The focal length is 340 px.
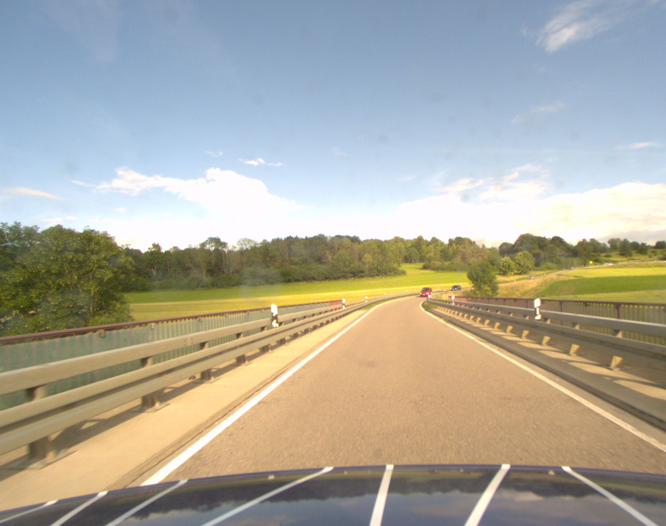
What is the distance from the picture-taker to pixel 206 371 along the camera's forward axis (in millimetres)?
5643

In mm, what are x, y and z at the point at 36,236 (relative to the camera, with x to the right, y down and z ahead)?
(-19611, -1592, 27611)

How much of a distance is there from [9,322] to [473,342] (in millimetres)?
31298

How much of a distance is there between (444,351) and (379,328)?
655 centimetres

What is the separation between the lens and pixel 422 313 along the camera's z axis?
2598 cm

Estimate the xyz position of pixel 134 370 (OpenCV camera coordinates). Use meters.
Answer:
(-2.26, 1.28, 4.42)

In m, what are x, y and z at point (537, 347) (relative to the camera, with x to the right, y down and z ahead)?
(5.22, 2.13, 7.79)

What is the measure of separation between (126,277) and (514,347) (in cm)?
3342

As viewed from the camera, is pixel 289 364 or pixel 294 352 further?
pixel 294 352

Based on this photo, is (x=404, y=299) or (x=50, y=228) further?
(x=404, y=299)

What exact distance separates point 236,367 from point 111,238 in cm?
2819

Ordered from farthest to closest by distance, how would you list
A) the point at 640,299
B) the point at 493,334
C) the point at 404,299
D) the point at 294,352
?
the point at 640,299 → the point at 404,299 → the point at 493,334 → the point at 294,352

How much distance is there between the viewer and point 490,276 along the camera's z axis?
178 ft

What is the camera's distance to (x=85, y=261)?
2737cm

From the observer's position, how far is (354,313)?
25.9 m

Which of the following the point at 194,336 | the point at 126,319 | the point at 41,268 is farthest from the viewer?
the point at 126,319

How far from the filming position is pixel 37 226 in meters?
29.6

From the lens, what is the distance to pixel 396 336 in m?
12.2

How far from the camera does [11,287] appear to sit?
1030 inches

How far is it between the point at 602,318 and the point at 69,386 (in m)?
8.83

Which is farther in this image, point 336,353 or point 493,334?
point 493,334

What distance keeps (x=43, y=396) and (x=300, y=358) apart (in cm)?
549

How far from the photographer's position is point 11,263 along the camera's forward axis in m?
27.8
